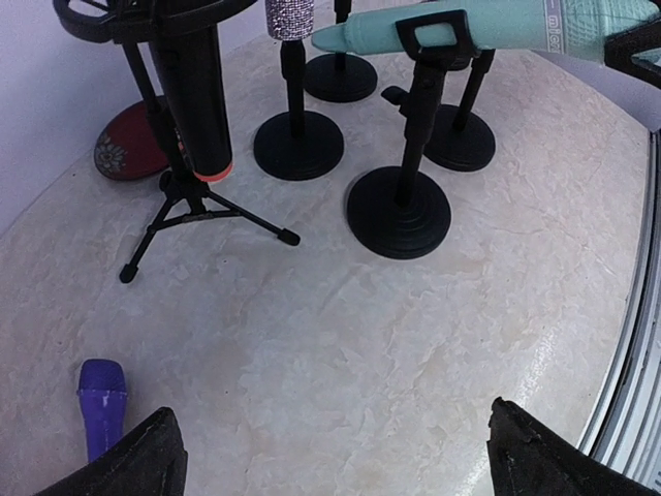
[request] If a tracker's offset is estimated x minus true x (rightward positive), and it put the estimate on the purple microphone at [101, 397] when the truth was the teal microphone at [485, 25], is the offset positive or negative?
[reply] negative
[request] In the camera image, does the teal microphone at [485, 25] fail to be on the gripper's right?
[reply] no
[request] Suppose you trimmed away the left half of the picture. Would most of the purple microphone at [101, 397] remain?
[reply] no
